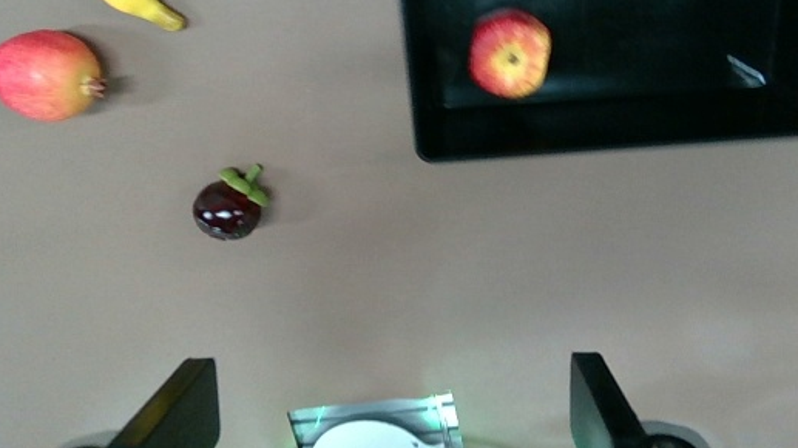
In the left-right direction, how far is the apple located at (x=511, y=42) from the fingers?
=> 2.7 inches right.
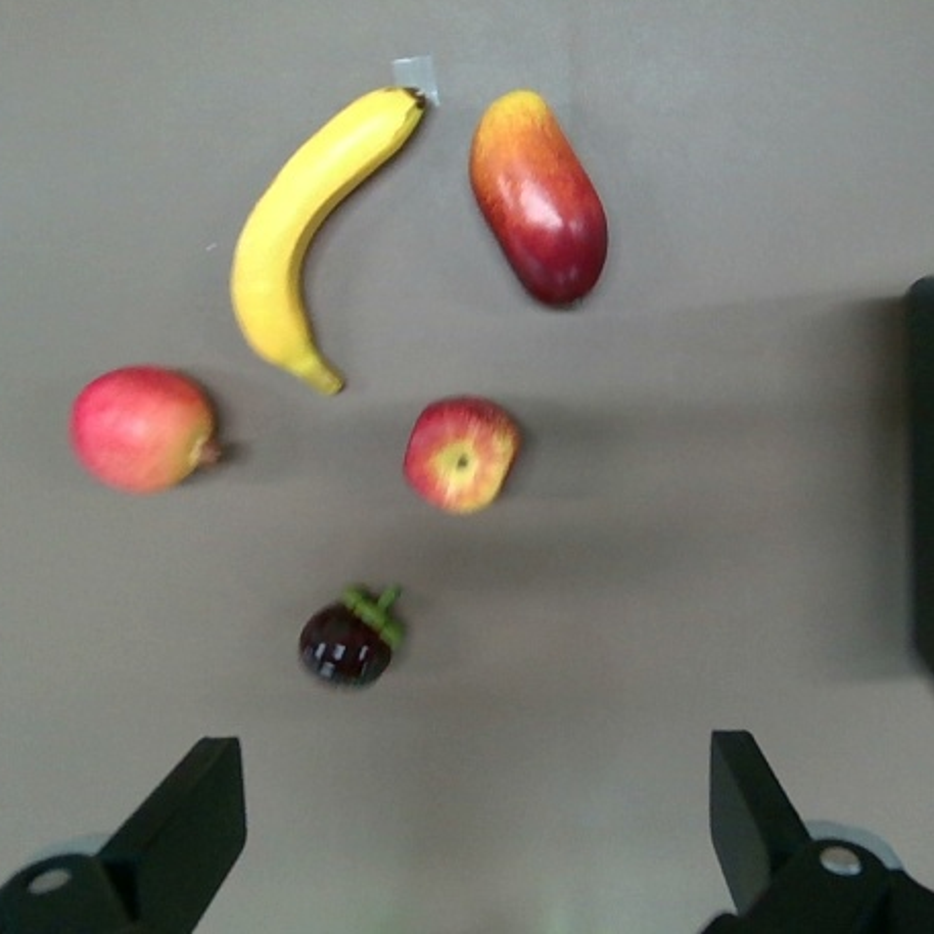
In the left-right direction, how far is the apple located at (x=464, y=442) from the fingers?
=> 1.2 inches left.
